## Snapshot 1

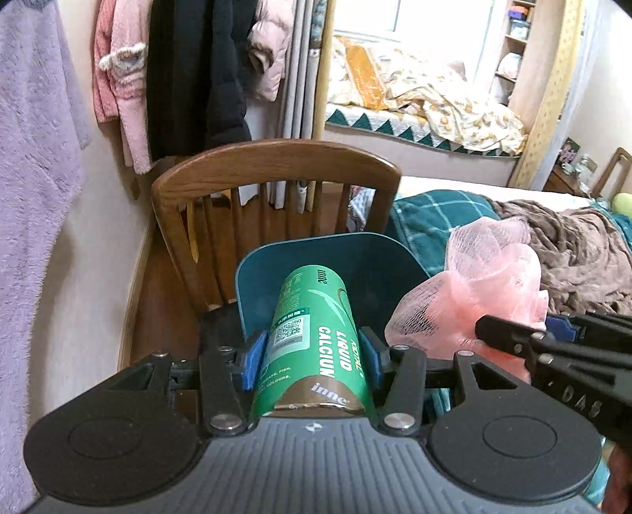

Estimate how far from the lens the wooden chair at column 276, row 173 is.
~503mm
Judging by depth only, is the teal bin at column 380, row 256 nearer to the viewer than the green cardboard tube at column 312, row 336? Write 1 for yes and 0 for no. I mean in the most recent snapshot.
0
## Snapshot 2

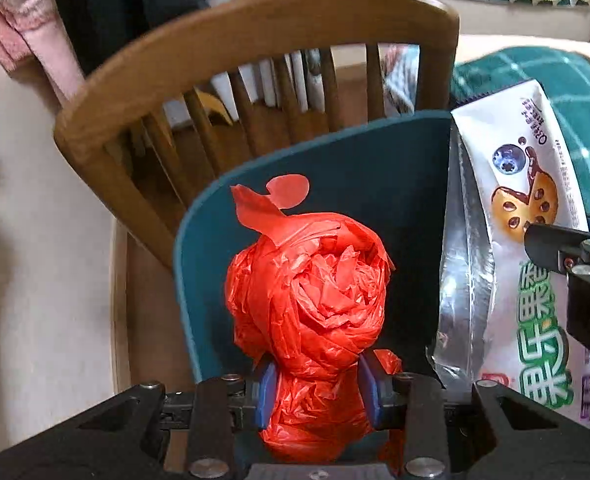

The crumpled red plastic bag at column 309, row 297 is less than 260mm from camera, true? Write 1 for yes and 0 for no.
1
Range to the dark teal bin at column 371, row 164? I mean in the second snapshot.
~252mm
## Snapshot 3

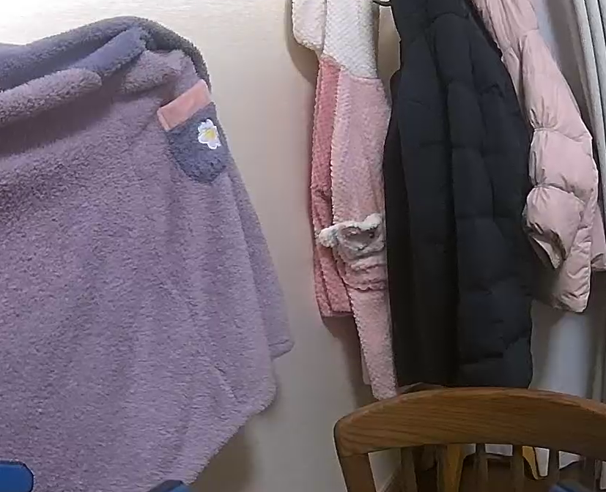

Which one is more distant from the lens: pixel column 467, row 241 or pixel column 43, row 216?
Pixel column 467, row 241
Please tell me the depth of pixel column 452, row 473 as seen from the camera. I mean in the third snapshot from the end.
~41mm
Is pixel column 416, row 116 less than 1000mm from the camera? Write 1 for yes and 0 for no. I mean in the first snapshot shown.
0
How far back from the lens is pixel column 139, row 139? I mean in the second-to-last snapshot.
~1349mm
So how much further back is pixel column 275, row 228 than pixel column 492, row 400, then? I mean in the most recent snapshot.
~577mm
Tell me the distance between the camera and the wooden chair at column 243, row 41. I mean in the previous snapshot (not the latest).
~341mm
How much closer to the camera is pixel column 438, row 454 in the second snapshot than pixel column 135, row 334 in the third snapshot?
690mm
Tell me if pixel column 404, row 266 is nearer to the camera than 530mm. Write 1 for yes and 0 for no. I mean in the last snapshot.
0
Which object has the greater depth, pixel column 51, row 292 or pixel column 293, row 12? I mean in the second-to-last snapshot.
Pixel column 51, row 292
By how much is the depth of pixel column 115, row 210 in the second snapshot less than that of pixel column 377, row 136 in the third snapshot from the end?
1092mm
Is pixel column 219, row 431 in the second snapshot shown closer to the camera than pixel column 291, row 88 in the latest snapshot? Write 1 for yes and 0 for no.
1
